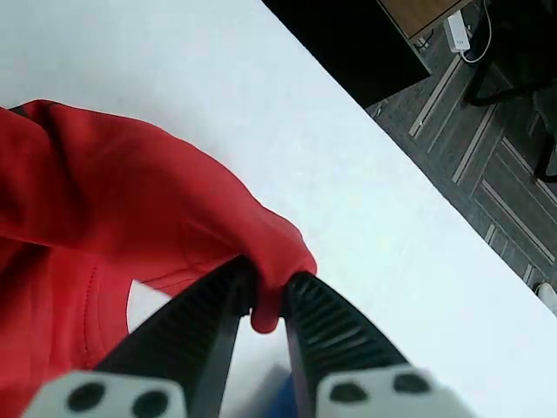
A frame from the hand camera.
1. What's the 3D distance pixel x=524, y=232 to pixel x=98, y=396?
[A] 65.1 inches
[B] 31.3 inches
[A]
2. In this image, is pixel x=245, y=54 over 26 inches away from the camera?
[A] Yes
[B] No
[B]
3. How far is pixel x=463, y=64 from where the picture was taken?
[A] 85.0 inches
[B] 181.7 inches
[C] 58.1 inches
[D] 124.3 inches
[C]
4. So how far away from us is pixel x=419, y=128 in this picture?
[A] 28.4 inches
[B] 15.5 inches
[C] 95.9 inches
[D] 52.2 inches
[D]
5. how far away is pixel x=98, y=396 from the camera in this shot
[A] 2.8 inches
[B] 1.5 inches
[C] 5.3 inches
[A]
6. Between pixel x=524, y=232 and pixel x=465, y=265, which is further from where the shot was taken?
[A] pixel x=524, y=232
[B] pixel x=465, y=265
[A]
